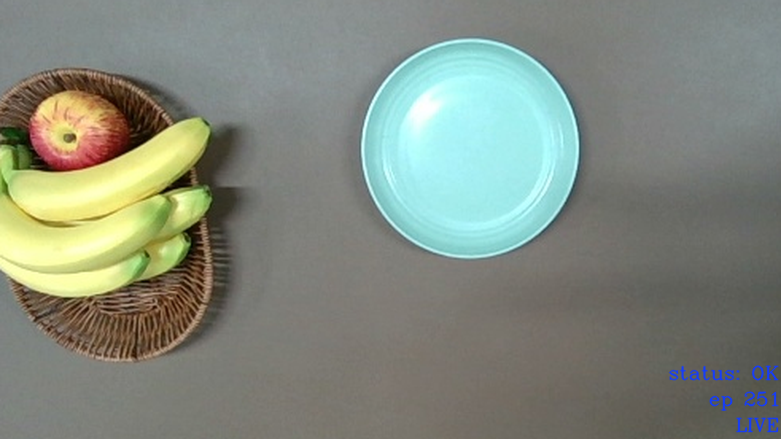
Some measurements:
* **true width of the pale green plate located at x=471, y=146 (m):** 0.20
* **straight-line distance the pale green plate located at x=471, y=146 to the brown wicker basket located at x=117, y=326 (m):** 0.40
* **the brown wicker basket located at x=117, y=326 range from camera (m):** 0.62
